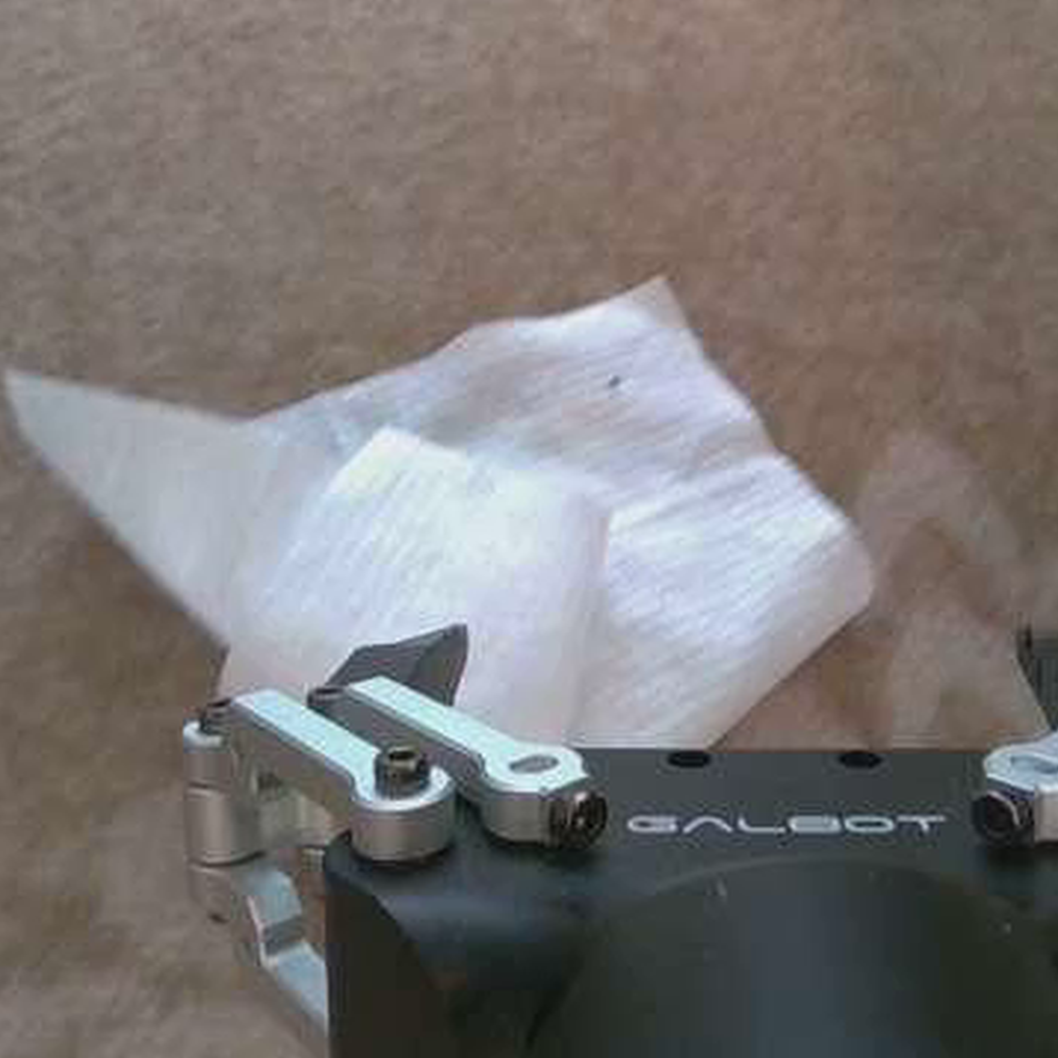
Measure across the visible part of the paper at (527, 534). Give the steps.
Actual size: about 14.9 cm
Edge pixels: (166, 586), (818, 493)
Size in pixels = sqrt((818 - 166)^2 + (586 - 493)^2) = 659 px
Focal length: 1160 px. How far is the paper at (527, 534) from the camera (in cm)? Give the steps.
Depth = focal length * actual size / size in pixels = 1160 * 14.9 / 659 = 26.2 cm
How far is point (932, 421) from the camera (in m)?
0.312
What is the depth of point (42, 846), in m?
0.221
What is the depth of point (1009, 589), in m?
0.286
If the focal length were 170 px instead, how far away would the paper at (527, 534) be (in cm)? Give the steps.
Depth = focal length * actual size / size in pixels = 170 * 14.9 / 659 = 3.8 cm
